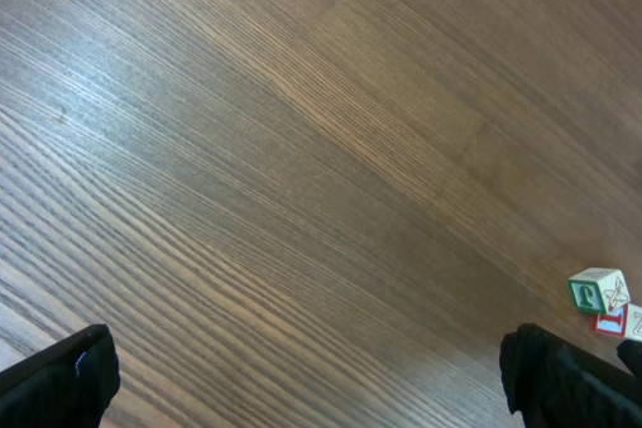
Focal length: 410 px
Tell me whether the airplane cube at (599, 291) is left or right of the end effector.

right

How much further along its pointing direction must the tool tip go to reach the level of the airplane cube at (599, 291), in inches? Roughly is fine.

8

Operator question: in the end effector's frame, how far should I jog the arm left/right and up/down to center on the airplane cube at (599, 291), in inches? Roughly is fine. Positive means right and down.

(9, 6)

